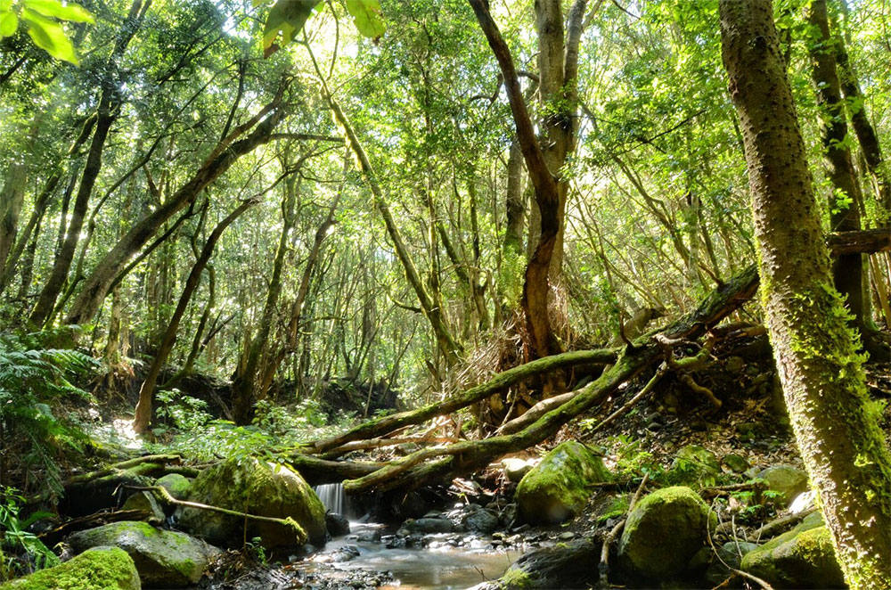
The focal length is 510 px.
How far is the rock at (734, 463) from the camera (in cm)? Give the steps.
Edge pixels: (724, 455), (747, 470)
Physical size ≈ 29.7 cm
Apparent size = √((747 - 724)² + (470 - 455)²) = 27 px
Distance from the camera = focal length × physical size / apparent size = 510 × 29.7 / 27 = 561.0 cm
